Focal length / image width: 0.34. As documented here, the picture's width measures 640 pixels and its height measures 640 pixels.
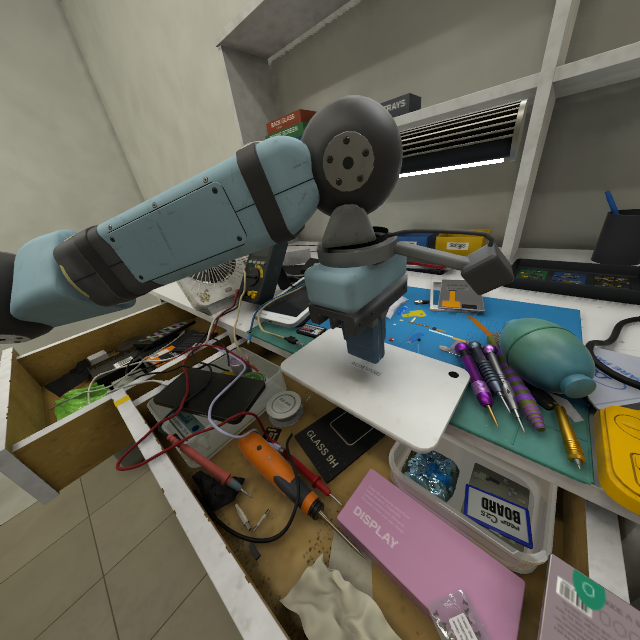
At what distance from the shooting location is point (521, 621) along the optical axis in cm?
17.3

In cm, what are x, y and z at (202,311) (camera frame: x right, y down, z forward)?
(-25.5, -1.8, 52.8)

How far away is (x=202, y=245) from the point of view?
196 millimetres

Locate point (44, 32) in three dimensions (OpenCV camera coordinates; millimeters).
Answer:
(-1811, -1890, 1595)

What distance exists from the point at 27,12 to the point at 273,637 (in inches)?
123.06

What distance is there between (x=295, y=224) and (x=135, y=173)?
8.809 ft

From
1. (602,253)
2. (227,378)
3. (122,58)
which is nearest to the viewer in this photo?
(227,378)

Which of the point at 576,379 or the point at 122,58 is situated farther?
the point at 122,58

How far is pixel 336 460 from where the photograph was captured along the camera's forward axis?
28.8 cm

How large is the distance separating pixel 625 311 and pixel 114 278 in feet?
2.034

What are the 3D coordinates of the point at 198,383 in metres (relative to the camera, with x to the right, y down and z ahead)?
(-0.181, 0.095, 0.362)

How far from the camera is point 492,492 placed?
0.754 feet

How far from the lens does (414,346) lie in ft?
1.063

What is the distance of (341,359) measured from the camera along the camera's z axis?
30.2 centimetres

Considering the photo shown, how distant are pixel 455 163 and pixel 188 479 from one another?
1.550ft

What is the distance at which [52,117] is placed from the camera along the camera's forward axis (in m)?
1.695

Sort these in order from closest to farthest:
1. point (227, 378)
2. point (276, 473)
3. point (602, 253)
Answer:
point (276, 473) → point (227, 378) → point (602, 253)

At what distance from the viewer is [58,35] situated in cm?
163.9

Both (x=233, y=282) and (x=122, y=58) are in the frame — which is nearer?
(x=233, y=282)

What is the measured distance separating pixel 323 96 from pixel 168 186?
149.9 centimetres

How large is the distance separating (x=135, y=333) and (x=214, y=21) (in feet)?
4.016

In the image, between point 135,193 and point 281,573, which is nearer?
point 281,573

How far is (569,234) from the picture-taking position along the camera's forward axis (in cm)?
58.0
